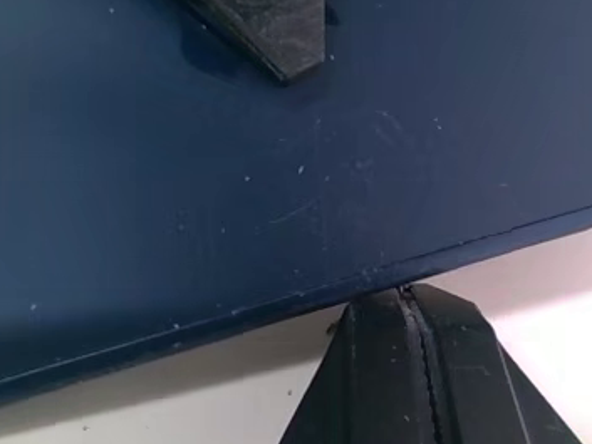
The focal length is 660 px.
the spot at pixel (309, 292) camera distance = 9.1 cm.
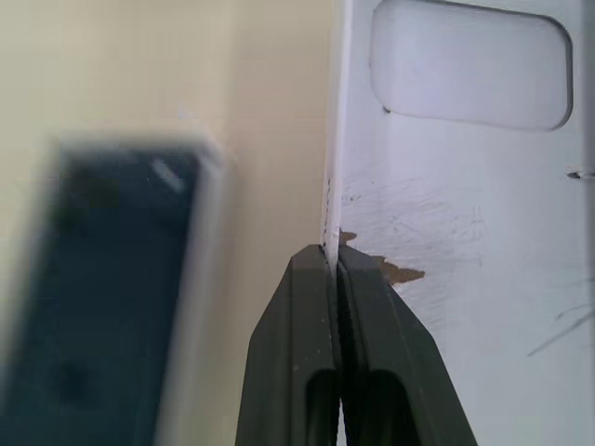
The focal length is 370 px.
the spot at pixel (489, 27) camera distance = 12.7 cm.
